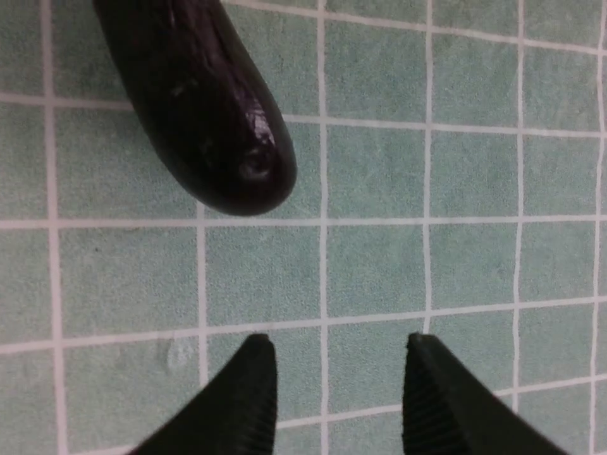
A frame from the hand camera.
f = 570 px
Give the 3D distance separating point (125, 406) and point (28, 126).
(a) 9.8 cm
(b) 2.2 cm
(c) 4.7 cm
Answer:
(a) 9.8 cm
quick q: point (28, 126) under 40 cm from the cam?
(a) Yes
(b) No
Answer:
(a) Yes
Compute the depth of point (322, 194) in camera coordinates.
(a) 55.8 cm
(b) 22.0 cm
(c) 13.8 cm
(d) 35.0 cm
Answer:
(b) 22.0 cm
